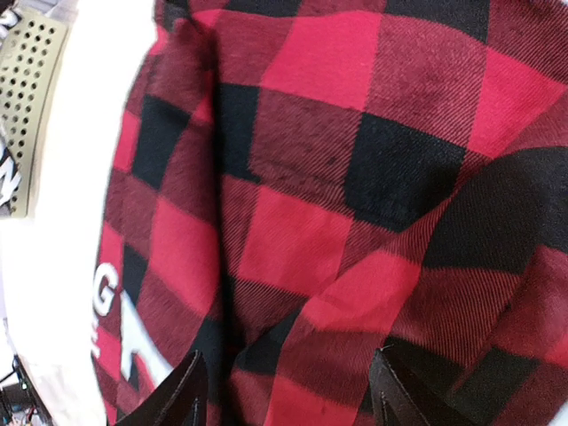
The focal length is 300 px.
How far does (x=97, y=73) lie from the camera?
0.217 metres

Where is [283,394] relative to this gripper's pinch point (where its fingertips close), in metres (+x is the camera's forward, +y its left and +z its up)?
(0.023, 0.002, -0.027)

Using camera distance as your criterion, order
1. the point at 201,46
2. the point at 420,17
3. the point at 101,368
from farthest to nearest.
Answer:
1. the point at 101,368
2. the point at 201,46
3. the point at 420,17

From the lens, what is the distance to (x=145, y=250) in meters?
0.128

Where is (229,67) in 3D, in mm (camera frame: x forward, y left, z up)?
(120, 24, 63)

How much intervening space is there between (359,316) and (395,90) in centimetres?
8.1

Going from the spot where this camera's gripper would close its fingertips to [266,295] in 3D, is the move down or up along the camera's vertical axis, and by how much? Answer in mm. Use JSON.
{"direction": "up", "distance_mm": 18}

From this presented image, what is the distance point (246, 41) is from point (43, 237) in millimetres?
328

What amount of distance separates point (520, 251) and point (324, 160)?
7.3 centimetres

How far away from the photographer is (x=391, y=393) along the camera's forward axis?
0.071m

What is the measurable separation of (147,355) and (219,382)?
0.138ft

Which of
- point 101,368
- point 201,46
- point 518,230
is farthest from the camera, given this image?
point 101,368

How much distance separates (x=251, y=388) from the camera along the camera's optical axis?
0.122 m

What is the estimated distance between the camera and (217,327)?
118mm

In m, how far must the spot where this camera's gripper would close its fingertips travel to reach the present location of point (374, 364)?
0.029

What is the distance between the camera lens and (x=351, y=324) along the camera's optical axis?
0.103 meters

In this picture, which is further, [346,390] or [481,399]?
[346,390]

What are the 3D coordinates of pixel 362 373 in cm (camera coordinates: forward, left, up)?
(10.0, -2.9, -6.1)

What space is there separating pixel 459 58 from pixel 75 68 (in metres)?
0.342

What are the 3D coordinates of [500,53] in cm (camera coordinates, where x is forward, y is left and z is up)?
(8.1, -7.8, 5.8)

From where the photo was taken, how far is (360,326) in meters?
0.101

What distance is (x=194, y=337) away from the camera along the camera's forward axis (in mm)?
118

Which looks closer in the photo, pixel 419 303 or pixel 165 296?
pixel 419 303

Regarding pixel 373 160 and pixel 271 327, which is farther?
pixel 271 327

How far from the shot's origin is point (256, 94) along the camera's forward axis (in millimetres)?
115

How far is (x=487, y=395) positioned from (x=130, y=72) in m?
0.276

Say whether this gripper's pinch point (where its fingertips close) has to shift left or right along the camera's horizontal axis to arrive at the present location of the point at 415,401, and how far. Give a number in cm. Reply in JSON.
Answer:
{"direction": "right", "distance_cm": 3.1}
